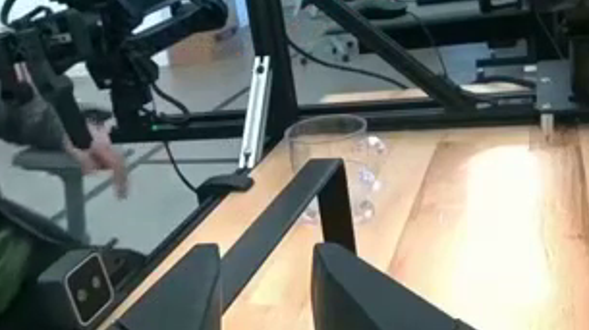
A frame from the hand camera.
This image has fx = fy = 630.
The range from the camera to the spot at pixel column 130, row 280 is five hundred twenty-two millimetres.
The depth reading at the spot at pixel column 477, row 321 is four hundred fourteen millimetres.
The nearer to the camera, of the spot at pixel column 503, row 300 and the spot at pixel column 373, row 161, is the spot at pixel column 503, row 300.
